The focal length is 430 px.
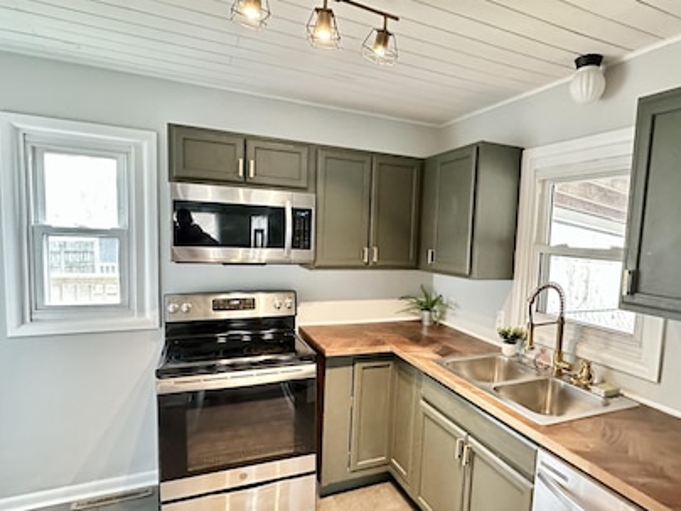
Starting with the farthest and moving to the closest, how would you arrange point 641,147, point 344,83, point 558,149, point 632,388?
1. point 344,83
2. point 558,149
3. point 632,388
4. point 641,147

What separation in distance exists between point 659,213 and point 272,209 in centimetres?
196

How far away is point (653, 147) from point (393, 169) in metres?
1.71

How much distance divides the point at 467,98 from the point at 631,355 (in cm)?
174

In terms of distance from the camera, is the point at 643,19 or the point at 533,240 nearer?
the point at 643,19

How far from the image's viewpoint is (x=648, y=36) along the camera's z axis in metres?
1.62

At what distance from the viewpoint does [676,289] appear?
1.24 m

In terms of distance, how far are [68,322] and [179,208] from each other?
92 cm

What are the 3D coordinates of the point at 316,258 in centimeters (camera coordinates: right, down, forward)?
(-13, 3, 279)

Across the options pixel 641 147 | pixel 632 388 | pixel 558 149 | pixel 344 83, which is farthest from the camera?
pixel 344 83

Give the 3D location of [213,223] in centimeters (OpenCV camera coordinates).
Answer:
(-68, -17, 255)

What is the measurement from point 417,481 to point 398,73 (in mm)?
2221

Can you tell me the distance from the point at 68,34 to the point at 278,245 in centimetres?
135

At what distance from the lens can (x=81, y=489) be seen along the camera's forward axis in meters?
2.69

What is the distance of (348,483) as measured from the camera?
2629 mm

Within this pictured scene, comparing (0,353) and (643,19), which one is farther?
(0,353)

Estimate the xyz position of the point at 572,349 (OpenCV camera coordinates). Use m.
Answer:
(1.20, 0.49, 2.03)

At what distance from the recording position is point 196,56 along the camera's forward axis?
236cm

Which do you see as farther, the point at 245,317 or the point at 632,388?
the point at 245,317

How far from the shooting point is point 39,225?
266cm

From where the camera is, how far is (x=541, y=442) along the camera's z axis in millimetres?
1370

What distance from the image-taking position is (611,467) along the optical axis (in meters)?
1.15

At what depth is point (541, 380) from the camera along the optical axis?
197cm
